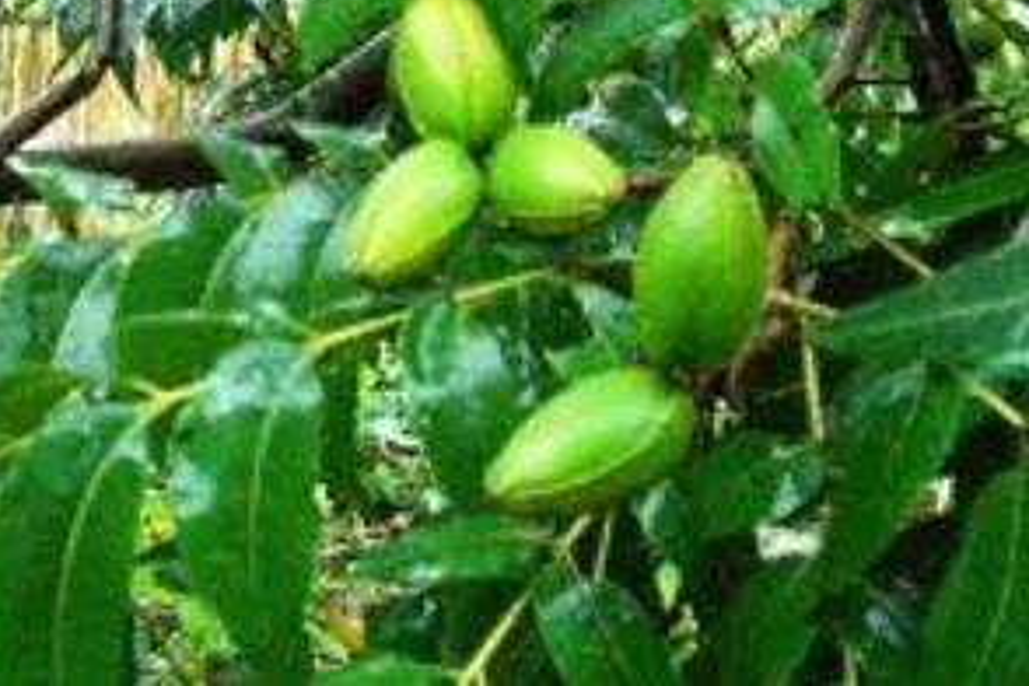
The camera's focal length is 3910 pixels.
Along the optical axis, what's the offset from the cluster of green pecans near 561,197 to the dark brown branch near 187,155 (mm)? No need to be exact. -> Depth-wise, the dark brown branch near 187,155 exceeds the cluster of green pecans near 561,197 by 579 mm.
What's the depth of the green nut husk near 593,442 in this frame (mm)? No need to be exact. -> Looking through the camera, the green nut husk near 593,442 is about 756 mm away.
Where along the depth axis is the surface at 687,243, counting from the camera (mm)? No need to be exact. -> In this image, the depth of the surface at 687,243 is roughly 755 mm.
